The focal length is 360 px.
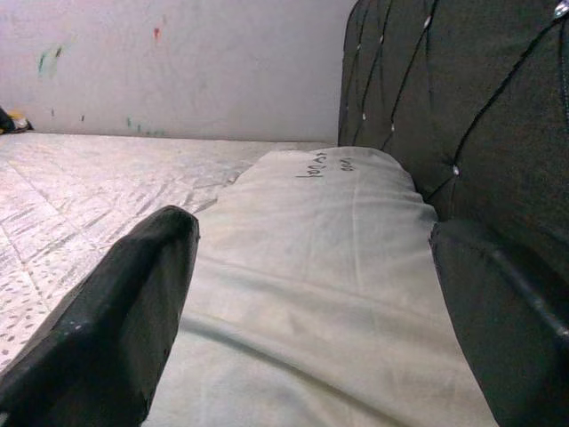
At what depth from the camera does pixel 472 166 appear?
385mm

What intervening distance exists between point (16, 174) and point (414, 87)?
0.95 metres

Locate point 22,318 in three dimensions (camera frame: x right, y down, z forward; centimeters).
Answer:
(-29.9, 12.3, 41.7)

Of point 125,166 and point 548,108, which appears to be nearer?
point 548,108

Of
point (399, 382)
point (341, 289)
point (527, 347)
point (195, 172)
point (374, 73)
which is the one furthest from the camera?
point (195, 172)

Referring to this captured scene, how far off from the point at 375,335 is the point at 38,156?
119.3cm

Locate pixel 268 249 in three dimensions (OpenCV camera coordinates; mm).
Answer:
(-13, 33, 315)

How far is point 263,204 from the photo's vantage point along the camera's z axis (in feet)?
1.21

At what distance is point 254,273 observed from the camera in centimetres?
29.0

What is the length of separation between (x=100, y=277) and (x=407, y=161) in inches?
22.73

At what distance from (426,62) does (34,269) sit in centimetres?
63.6

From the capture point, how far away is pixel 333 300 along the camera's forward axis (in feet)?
0.84

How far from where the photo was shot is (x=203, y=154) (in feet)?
3.87

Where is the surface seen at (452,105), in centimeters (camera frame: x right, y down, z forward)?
(20.4, -12.7, 43.5)

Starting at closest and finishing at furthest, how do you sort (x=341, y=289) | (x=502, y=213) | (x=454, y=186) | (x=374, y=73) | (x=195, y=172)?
(x=341, y=289) < (x=502, y=213) < (x=454, y=186) < (x=374, y=73) < (x=195, y=172)

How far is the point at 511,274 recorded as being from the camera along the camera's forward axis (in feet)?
0.23

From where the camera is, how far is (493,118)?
34.9 cm

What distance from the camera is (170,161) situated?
108.3 cm

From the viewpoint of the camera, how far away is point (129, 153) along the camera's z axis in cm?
115.9

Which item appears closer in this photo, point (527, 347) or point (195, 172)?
point (527, 347)

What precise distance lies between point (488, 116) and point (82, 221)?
666 mm

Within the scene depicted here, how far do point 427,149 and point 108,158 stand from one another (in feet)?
3.07

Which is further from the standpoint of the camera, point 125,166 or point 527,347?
point 125,166
